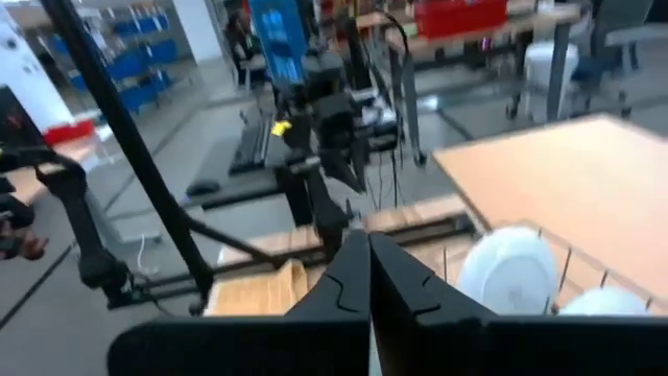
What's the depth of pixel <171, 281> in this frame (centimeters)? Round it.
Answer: Roughly 95 centimeters from the viewpoint.
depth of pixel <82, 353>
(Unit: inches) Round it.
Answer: 69 inches, roughly.
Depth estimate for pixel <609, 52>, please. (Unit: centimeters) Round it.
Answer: The depth is 283 centimeters.
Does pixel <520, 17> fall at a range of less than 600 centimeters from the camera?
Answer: Yes.
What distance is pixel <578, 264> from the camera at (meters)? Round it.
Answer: Depth: 0.76 meters.
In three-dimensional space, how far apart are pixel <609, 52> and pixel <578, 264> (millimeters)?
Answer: I get 2995 millimeters.
